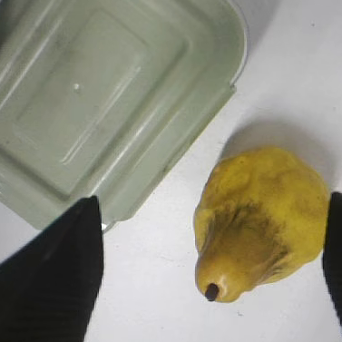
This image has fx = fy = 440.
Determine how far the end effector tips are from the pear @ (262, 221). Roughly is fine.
8 cm.
